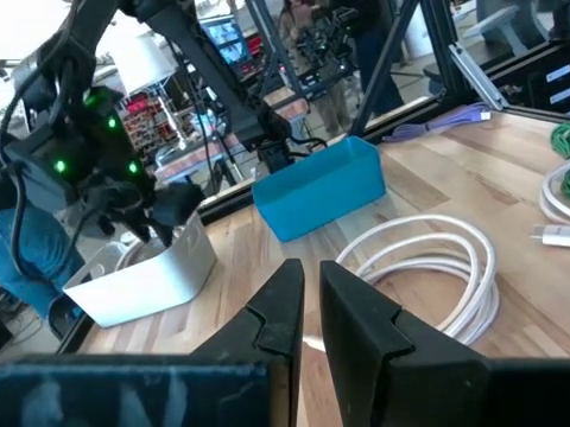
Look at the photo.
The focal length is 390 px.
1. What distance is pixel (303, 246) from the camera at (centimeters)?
roughly 52.9 centimeters
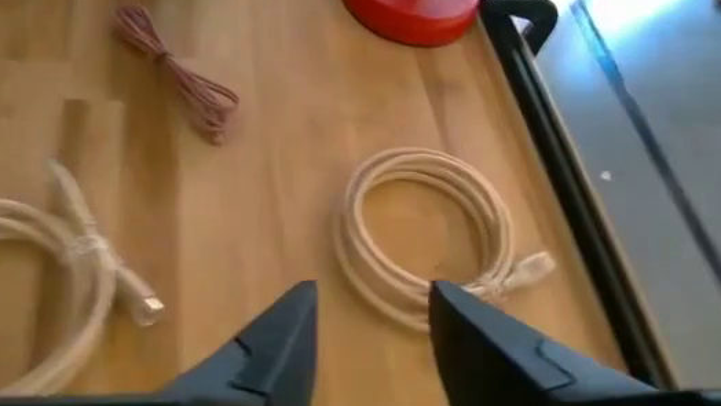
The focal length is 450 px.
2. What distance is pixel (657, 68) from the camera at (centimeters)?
roughly 220.3 centimeters
